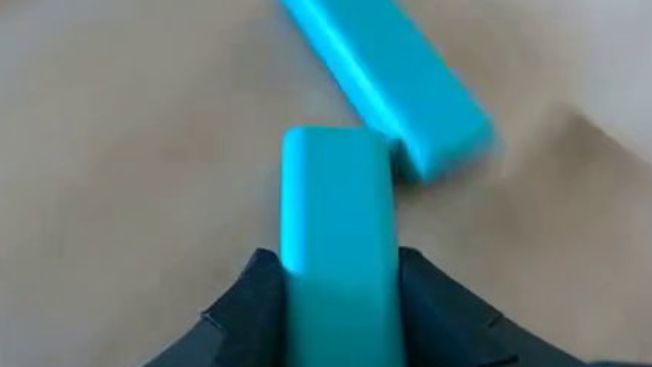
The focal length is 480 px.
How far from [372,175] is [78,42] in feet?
0.265

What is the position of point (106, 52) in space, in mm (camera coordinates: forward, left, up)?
(115, 54, 32)

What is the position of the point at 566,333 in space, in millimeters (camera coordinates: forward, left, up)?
(107, -51, -32)

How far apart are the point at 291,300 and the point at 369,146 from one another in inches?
1.54

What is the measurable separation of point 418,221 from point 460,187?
0.014 meters

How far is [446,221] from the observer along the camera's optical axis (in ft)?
0.364

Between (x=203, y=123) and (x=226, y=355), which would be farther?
(x=203, y=123)

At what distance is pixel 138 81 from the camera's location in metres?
0.113

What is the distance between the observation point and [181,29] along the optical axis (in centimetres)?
12.2

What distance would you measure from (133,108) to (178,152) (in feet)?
0.053

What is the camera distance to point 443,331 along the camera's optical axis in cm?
7.7

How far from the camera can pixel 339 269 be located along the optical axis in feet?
0.318

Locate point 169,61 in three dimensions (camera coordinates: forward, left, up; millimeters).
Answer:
(117, 39, 30)

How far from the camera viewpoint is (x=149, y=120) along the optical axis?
10.9cm

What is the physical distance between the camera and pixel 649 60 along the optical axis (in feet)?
0.476

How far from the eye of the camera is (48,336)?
0.286 feet

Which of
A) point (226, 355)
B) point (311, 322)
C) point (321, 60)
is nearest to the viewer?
point (226, 355)

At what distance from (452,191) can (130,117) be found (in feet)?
0.254

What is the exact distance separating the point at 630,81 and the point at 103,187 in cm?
14.0

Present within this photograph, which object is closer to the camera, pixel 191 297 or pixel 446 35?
pixel 191 297

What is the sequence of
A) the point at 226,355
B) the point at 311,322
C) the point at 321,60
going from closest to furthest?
the point at 226,355 < the point at 311,322 < the point at 321,60

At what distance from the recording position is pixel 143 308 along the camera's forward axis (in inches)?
3.63

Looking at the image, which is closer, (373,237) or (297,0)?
(373,237)
